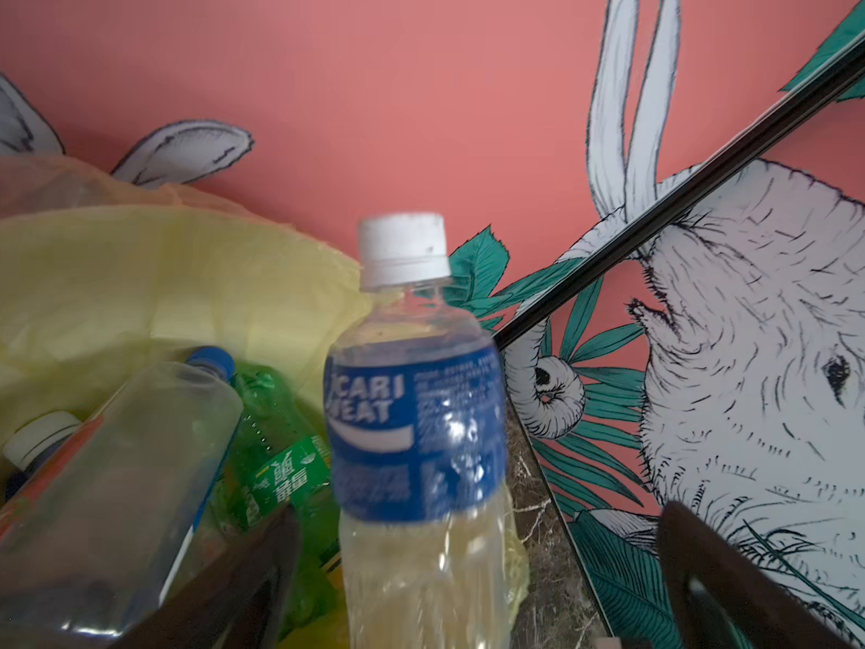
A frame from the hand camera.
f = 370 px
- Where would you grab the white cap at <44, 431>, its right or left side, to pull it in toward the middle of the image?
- right
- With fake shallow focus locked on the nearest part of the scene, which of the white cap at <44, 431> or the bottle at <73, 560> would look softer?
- the white cap
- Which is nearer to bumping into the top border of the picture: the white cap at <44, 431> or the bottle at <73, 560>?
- the white cap
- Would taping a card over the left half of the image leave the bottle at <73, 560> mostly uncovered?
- no
